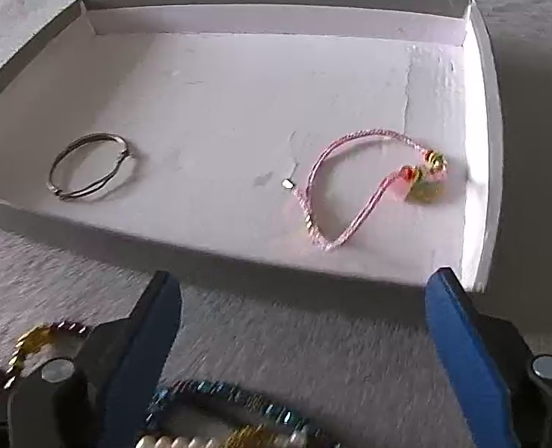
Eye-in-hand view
Give the depth of the spot at pixel (332, 207) relative to the camera. (in millimetres) Just the number.
Answer:
201
Report the point-to-point distance between the spot at pixel (357, 107) and the spot at pixel (266, 316). (in millimetres) Just the number.
Answer:
123
How far is the spot at pixel (309, 319) away from the spot at pixel (402, 425), in millimetres? Just the number.
Answer:
54
The spot at pixel (357, 107) and the spot at pixel (238, 441): which one is nearer to the camera?
Answer:
spot at pixel (238, 441)
If you stretched a string from the spot at pixel (337, 7) straight to the spot at pixel (332, 207), how long would it be, in millimetres? Just the number.
Answer:
139
farther from camera: the spot at pixel (266, 316) than the spot at pixel (402, 425)? Yes or no?
Answer:
yes
From the camera, how far is the spot at pixel (337, 7), in millimetres? Just the number.
Answer:
259
